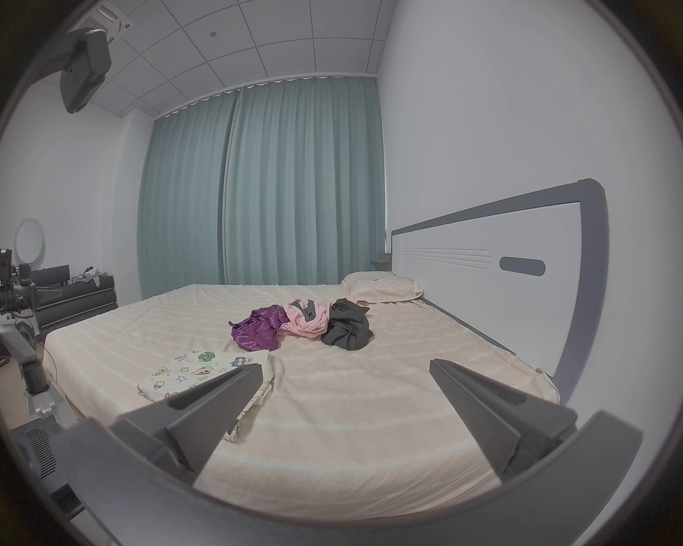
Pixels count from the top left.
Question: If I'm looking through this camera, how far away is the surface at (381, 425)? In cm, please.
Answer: 27.0

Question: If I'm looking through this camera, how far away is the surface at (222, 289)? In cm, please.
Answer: 138.5

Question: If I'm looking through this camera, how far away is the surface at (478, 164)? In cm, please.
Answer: 50.5

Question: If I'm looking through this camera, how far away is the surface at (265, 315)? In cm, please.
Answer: 62.4

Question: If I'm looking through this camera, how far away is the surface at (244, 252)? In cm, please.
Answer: 180.2

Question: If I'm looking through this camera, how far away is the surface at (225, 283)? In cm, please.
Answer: 182.3

